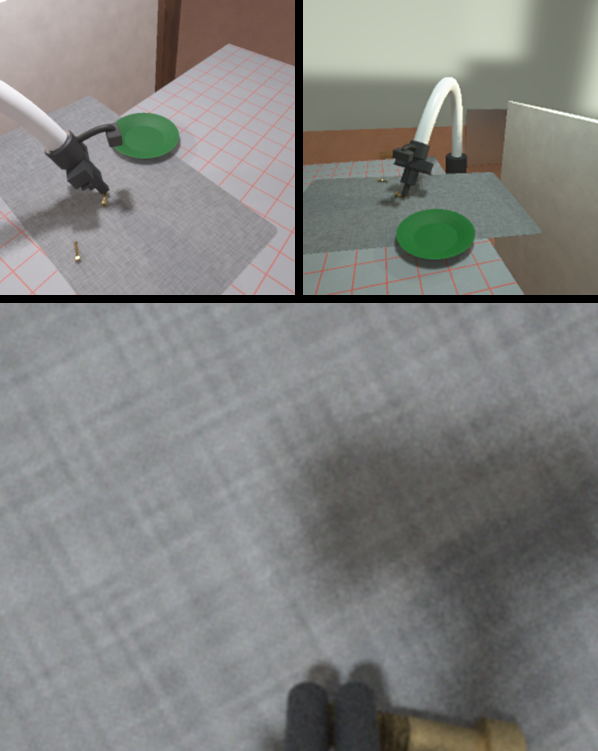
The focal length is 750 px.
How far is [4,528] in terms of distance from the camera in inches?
4.97

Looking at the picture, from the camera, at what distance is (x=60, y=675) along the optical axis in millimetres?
126

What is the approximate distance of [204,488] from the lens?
0.13 metres

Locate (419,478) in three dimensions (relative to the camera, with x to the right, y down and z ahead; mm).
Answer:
(21, -8, 132)

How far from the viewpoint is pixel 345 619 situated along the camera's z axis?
130 mm

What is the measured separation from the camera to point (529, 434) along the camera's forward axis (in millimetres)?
134

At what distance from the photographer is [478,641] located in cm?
13.2

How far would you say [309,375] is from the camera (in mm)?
131

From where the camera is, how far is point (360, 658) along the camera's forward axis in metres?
0.13

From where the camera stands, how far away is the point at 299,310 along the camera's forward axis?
13.1 cm
